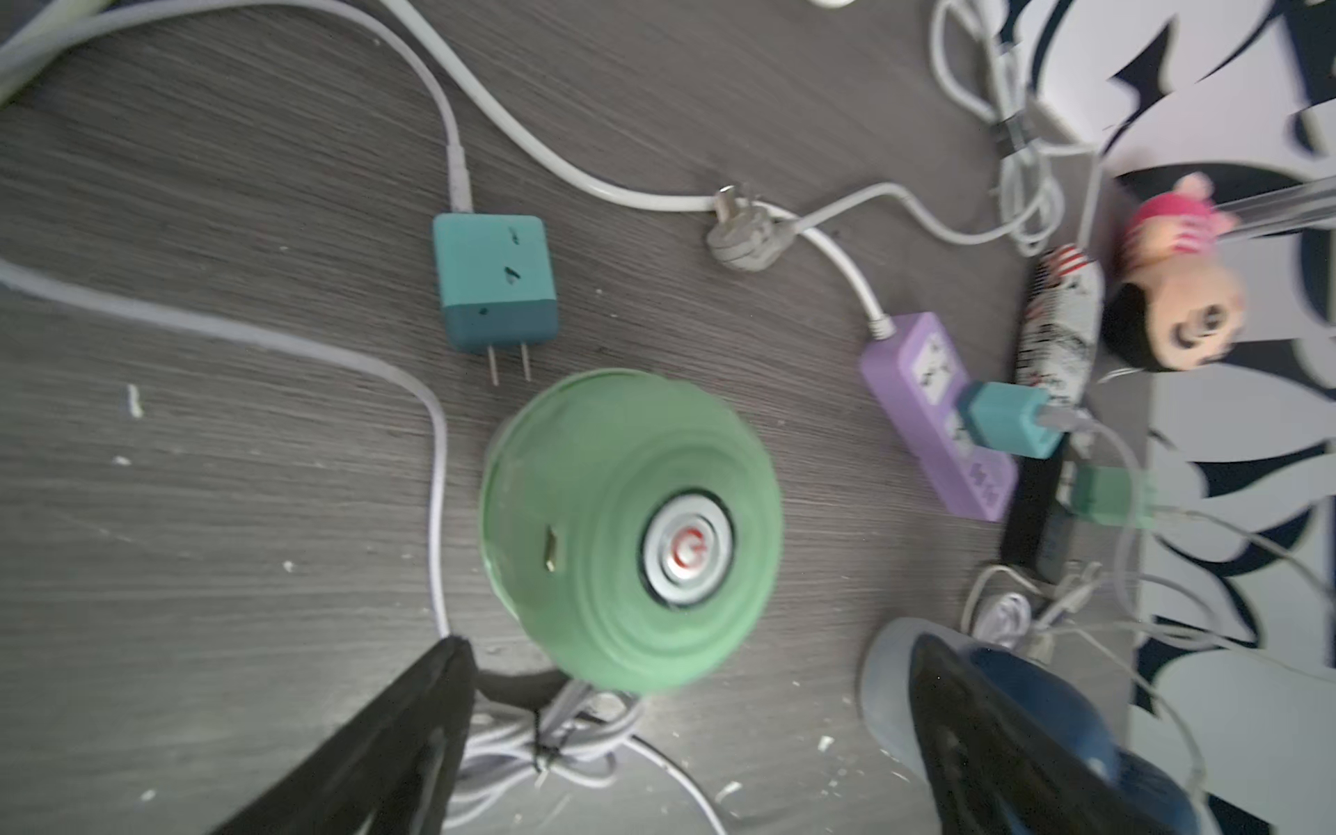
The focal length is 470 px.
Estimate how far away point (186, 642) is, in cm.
15.4
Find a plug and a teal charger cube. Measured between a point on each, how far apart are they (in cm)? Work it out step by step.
Plug: pixel (744, 241), depth ≈ 23.3 cm
Teal charger cube: pixel (494, 262), depth ≈ 17.4 cm
Difference across the image ≈ 10.5 cm
Depth difference = 23.3 - 17.4 = 5.9 cm
Total distance = √(difference across the image² + depth difference²) = √(10.5² + 5.9²) = 12.0 cm
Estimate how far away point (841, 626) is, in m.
0.306
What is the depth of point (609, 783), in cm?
22.6
